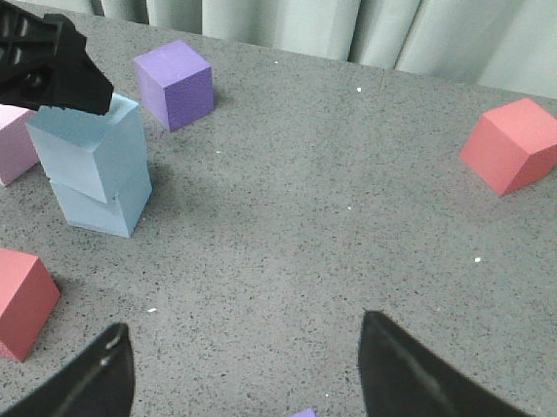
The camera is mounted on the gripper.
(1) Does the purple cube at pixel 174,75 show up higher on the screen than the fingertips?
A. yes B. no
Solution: A.
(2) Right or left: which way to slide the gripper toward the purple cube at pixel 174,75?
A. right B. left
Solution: B.
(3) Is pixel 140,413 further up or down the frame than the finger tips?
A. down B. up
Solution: A.
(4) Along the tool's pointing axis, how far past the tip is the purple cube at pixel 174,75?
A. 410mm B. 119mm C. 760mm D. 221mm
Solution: A.
